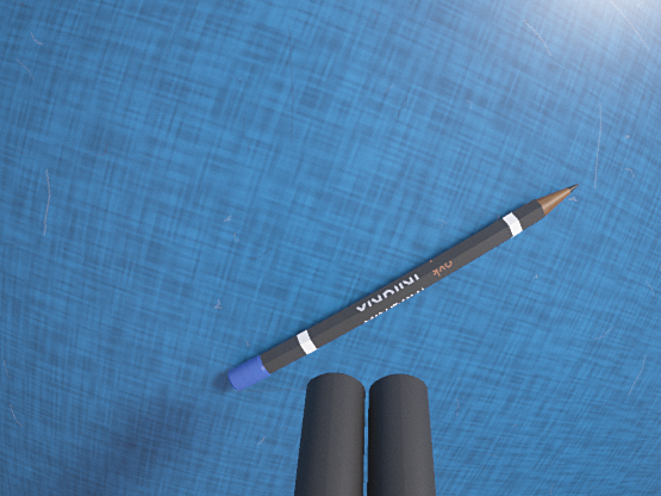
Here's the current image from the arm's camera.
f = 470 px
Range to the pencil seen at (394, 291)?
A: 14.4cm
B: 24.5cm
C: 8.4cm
A
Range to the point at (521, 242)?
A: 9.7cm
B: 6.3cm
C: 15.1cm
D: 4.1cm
C
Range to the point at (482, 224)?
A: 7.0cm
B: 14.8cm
B
